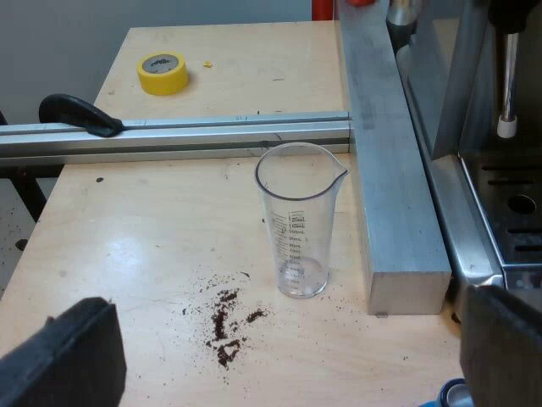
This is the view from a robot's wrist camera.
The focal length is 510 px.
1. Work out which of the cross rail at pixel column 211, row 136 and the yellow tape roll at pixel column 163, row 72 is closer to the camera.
cross rail
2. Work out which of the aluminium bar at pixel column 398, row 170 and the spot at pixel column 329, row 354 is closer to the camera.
spot at pixel column 329, row 354
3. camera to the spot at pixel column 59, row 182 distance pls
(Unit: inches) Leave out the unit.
20.0
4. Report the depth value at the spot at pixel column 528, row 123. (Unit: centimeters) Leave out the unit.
38.8
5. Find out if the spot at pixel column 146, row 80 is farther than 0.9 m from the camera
no
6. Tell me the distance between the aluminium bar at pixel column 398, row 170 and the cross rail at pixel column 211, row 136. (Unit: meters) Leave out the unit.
0.187
